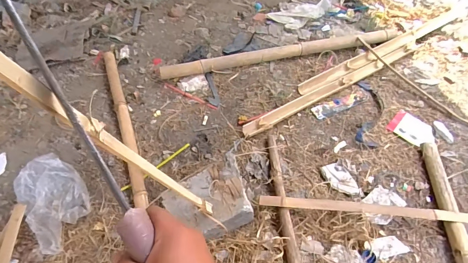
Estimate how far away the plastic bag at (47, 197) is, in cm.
82.2
